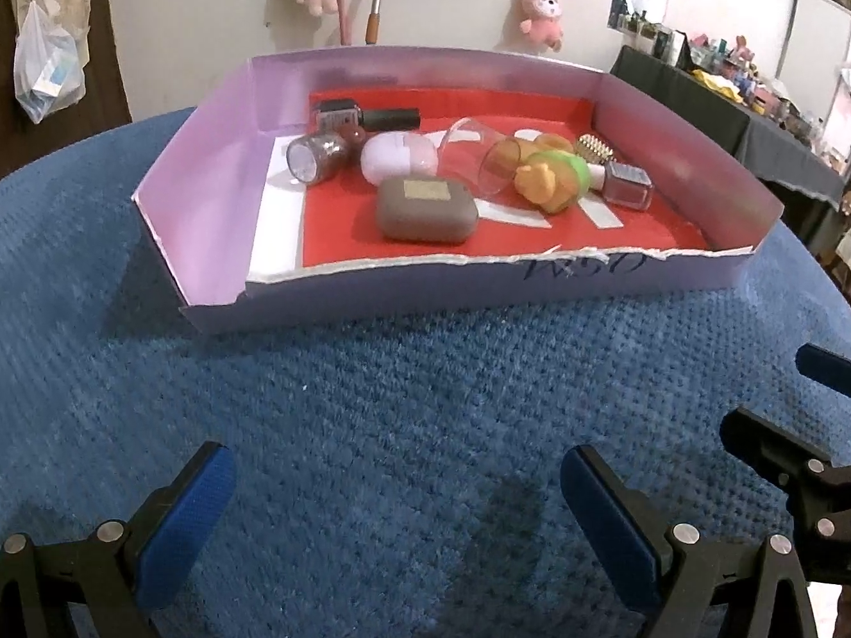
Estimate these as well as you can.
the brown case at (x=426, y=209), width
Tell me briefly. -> Measured across, the brown case at (x=426, y=209) comes to 1.9 inches.
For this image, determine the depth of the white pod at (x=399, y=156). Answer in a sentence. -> The estimated depth of the white pod at (x=399, y=156) from the camera is 8.2 inches.
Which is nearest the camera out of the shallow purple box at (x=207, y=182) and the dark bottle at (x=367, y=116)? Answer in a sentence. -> Looking at the shallow purple box at (x=207, y=182) and the dark bottle at (x=367, y=116), what sits nearer the lens is the shallow purple box.
